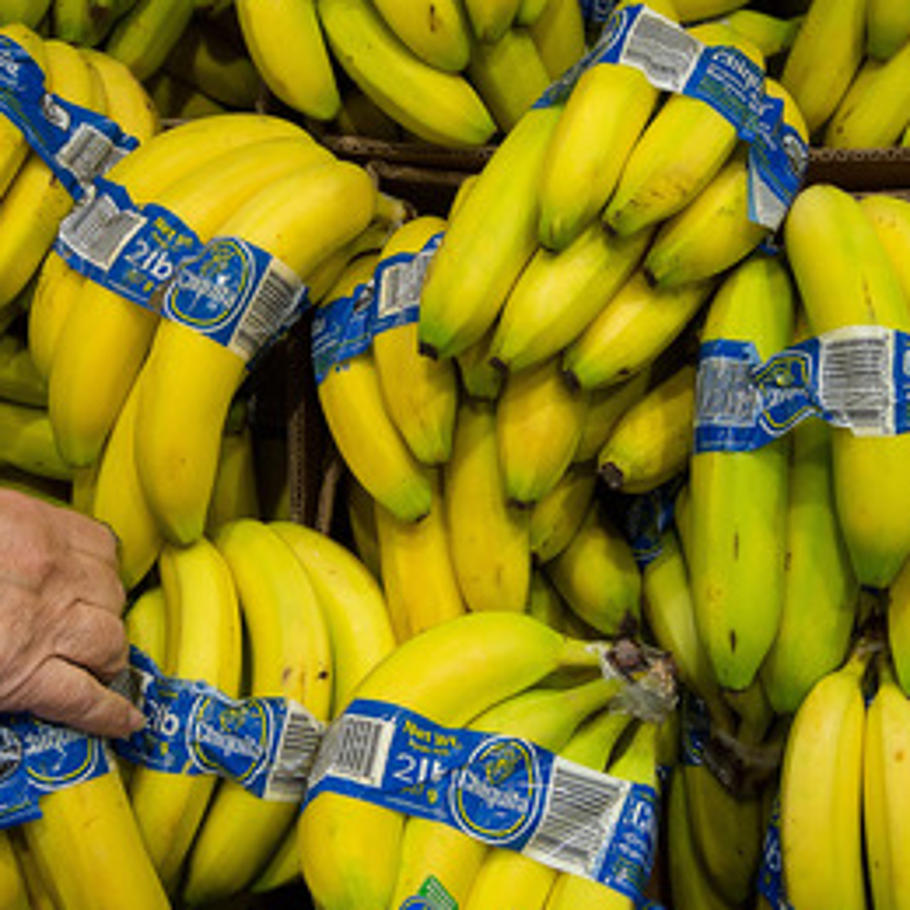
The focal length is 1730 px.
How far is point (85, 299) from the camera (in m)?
0.678
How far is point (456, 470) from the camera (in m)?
0.699
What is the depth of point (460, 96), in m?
0.748
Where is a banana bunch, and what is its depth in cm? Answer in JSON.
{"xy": [880, 446], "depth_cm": 60.1}
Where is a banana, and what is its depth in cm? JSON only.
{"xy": [740, 488], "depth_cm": 63.3}
